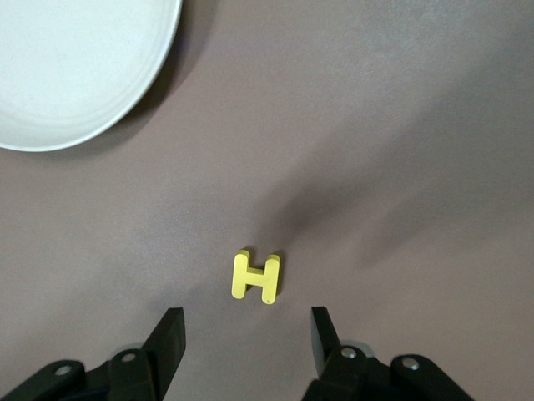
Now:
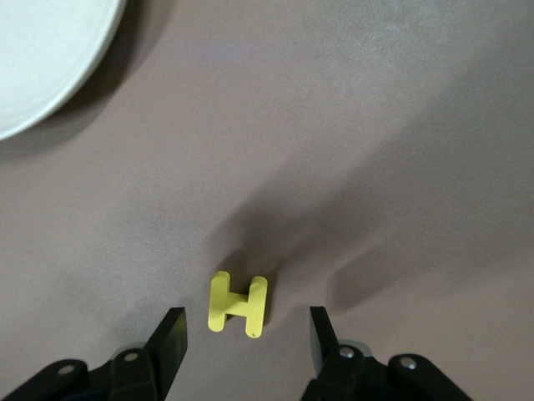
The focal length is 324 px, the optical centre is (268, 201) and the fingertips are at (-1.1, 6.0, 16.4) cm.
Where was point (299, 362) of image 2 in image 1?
[305, 326]
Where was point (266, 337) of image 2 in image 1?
[278, 304]
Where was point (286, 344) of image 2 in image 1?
[295, 311]
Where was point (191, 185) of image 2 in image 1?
[219, 180]
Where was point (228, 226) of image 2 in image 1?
[249, 214]
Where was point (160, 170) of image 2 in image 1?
[195, 168]
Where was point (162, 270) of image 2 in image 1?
[194, 248]
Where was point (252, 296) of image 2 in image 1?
[268, 270]
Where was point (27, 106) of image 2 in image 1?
[91, 117]
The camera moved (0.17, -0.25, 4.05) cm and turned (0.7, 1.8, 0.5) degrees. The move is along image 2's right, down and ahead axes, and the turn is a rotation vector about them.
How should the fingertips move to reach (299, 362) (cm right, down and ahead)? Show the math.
Match in image 1: (305, 326)
Lens distortion: small
With the camera's turn undone = (305, 326) rotated by (-0.7, -1.8, -0.5) degrees = (296, 330)
Parallax in y = 330 - 362 = -32 px
Pixels from centre = 330 - 201 = 129 px
Depth = (focal length * move down - pixels from centre * move ahead) / parallax = (324 * (-0.25) - 129 * 4.05) / (-32) = (-81 - 522.45) / (-32) = -603.45 / (-32) = 18.9 cm
Right of the camera = (x - centre x) * depth / focal length = (299 - 268) * 18.9 / 324 = 1.8 cm
Down from the camera = (y - centre y) * depth / focal length = (362 - 201) * 18.9 / 324 = 9.4 cm
Offset = (right, down, depth) - fingertips = (1.8, 9.4, 18.9) - (-1.1, 6.0, 16.4) = (2.9, 3.4, 2.5) cm
Is that point where the fingertips would close? no
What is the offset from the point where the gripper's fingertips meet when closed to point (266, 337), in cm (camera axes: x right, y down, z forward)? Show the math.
Match in image 1: (278, 304)
Lens distortion: small
With the camera's turn undone = (278, 304) rotated by (-0.7, -1.8, -0.5) degrees = (269, 308)
Parallax in y = 308 - 337 = -29 px
Pixels from centre = 308 - 201 = 107 px
Depth = (focal length * move down - pixels from centre * move ahead) / parallax = (324 * (-0.25) - 107 * 4.05) / (-29) = (-81 - 433.35) / (-29) = -514.35 / (-29) = 17.7 cm
Right of the camera = (x - centre x) * depth / focal length = (266 - 268) * 17.7 / 324 = -0.1 cm
Down from the camera = (y - centre y) * depth / focal length = (337 - 201) * 17.7 / 324 = 7.4 cm
Offset = (right, down, depth) - fingertips = (-0.1, 7.4, 17.7) - (-1.1, 6.0, 16.4) = (1.0, 1.4, 1.3) cm
Is that point where the fingertips would close? maybe
